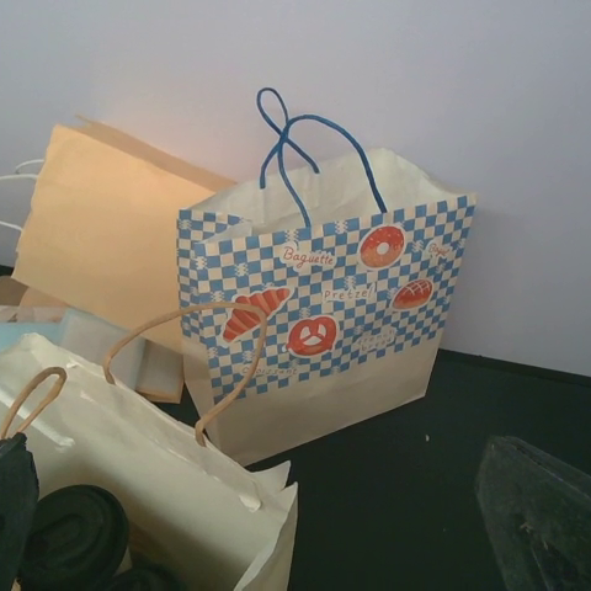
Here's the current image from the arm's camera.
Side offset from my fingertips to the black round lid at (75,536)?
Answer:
Left: 0.132 metres.
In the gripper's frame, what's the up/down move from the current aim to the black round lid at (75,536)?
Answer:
Down: 0.248 metres.
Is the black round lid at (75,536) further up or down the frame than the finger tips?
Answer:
Down.
